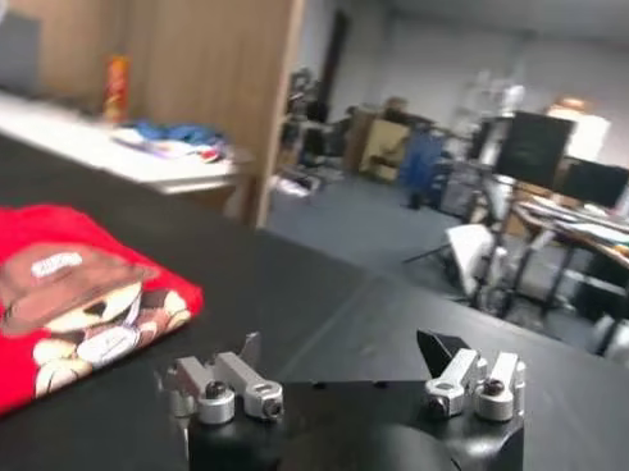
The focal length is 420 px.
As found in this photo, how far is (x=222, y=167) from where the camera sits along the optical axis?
1195 mm

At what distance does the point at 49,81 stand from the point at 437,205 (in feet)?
17.88

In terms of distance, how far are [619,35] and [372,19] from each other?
3726mm

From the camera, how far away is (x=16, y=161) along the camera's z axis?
727 millimetres

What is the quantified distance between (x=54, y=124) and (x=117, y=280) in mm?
1018

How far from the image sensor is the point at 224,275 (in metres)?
0.51

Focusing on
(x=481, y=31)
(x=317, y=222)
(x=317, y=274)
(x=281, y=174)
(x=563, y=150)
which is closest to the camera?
(x=317, y=274)

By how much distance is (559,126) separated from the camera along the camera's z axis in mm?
1905

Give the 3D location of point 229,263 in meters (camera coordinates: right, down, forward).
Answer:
(-0.110, 0.036, 0.554)

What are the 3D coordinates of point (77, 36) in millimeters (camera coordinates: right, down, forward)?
(-941, -790, 1690)

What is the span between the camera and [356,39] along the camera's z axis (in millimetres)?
7347

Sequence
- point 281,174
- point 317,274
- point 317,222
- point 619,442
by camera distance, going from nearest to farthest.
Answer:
point 619,442
point 317,274
point 317,222
point 281,174

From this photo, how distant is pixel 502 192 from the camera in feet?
11.60

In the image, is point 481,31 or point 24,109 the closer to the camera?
point 24,109

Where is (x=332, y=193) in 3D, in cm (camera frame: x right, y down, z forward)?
(23.3, -53.3, 545.0)

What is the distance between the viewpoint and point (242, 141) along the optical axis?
1.61 meters

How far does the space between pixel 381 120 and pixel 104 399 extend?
7582mm

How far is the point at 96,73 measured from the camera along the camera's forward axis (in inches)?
69.72

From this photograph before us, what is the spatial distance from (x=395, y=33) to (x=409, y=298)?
24.866 ft

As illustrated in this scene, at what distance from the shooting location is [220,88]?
156.5 centimetres

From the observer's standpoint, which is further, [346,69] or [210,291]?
[346,69]

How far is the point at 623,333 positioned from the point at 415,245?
1922 mm
